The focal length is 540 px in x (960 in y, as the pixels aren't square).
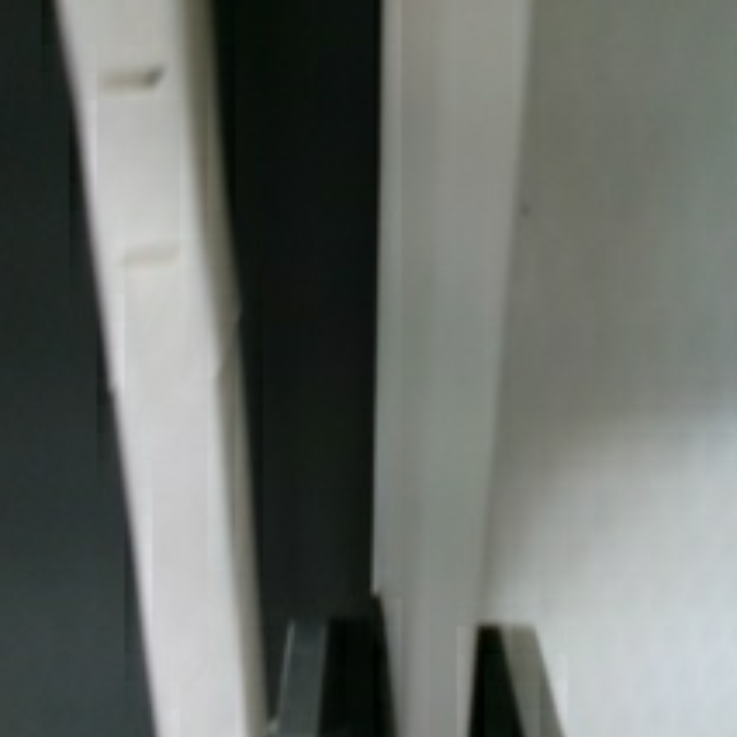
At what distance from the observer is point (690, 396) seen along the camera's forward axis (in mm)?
96

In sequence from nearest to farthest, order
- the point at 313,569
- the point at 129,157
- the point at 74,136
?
the point at 129,157
the point at 74,136
the point at 313,569

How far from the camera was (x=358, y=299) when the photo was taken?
0.139 meters

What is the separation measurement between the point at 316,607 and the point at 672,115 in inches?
4.41

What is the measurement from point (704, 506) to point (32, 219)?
15.1 centimetres

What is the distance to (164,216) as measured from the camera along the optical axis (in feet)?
0.363

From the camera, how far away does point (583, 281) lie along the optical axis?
0.093 meters

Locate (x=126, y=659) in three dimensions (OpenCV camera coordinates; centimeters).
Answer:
(-6.8, 4.6, 15.6)

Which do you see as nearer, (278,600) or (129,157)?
(129,157)

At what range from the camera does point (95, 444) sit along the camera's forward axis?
0.476ft

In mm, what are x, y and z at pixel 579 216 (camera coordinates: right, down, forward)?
(35, -14, 91)

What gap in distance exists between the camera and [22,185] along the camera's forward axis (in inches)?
5.25

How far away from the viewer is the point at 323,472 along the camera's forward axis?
15.0 centimetres

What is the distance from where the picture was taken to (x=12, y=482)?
0.477 feet

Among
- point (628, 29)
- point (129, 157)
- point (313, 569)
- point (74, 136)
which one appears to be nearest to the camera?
point (628, 29)

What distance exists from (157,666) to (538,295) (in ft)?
0.316

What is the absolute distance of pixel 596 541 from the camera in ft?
0.323

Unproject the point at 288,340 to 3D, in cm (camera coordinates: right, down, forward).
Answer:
(-2.1, -0.4, 14.4)

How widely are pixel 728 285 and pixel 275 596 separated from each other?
0.117 m

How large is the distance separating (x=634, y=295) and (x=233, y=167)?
3.62 inches

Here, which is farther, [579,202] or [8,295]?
[8,295]

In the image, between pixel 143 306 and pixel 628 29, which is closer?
pixel 628 29

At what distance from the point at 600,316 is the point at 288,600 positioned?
98 mm
